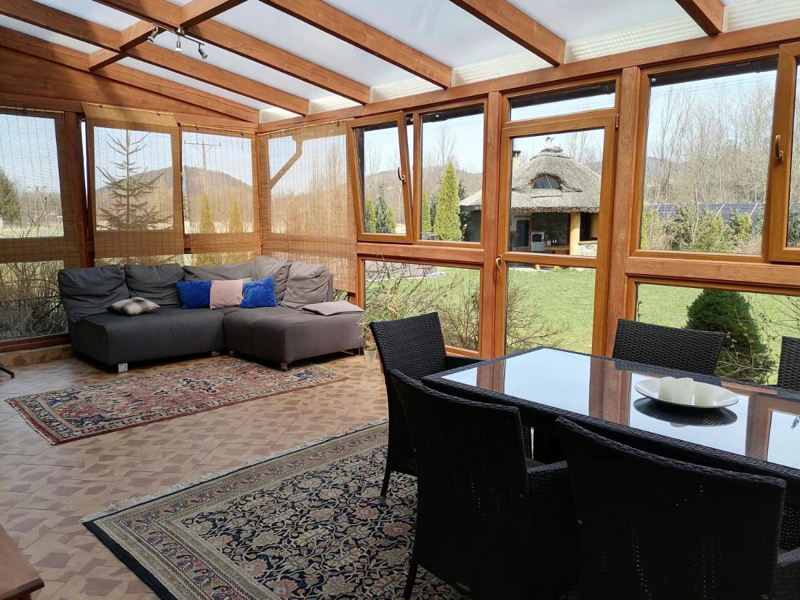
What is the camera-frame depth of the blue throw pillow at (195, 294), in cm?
632.4
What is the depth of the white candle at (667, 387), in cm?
214.1
